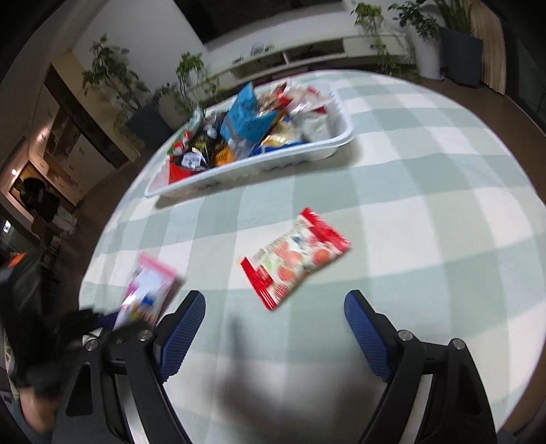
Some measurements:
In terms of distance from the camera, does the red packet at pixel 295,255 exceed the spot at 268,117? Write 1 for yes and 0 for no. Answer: 0
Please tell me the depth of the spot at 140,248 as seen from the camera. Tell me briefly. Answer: I'd say 232 mm.
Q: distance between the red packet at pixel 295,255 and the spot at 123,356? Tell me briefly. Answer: Looks like 114 mm.
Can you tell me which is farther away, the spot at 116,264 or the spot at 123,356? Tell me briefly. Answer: Farther: the spot at 116,264
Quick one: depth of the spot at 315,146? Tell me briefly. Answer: The spot at 315,146 sits about 162 mm away.
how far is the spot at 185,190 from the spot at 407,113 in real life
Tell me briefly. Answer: I'd say 301 mm.
